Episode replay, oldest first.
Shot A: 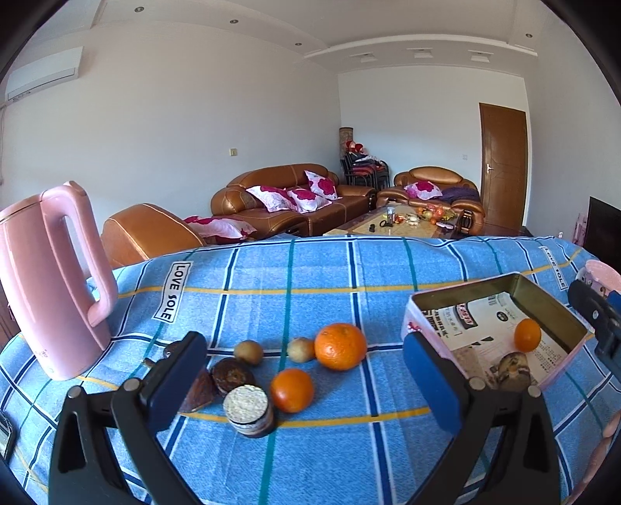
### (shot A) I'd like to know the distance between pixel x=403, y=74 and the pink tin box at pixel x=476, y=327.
4.62 m

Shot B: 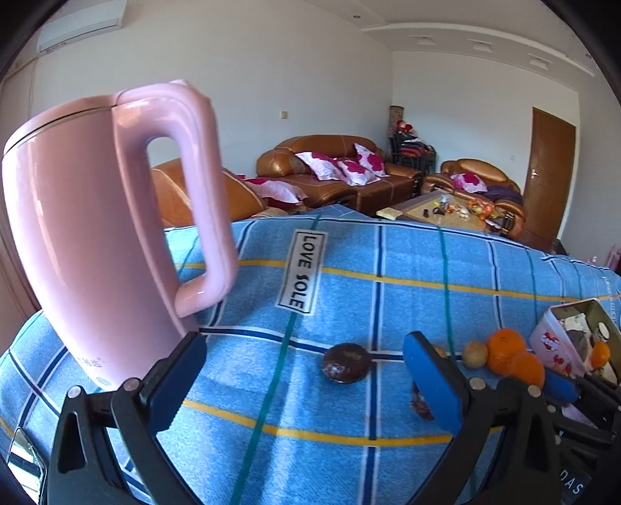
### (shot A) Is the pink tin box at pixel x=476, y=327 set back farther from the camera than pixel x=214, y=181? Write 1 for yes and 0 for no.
0

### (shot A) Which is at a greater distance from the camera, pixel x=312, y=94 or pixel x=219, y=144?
pixel x=312, y=94

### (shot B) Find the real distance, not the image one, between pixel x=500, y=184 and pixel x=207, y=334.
3.89 m

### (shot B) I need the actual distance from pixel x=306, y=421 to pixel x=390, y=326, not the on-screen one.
0.12 m

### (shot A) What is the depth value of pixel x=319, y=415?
0.16 m

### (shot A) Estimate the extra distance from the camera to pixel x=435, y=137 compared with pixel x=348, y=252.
2.79 m

